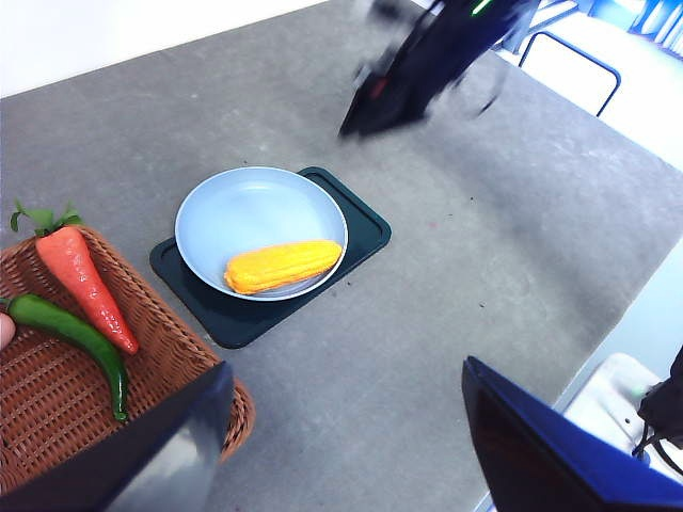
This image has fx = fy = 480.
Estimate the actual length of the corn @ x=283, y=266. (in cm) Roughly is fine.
14 cm
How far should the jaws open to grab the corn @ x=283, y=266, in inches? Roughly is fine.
2 in
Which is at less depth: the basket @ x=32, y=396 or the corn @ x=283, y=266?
the basket
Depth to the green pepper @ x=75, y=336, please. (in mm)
453 mm
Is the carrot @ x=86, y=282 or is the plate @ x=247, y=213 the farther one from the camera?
the plate
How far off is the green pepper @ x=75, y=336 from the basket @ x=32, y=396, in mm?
64 mm
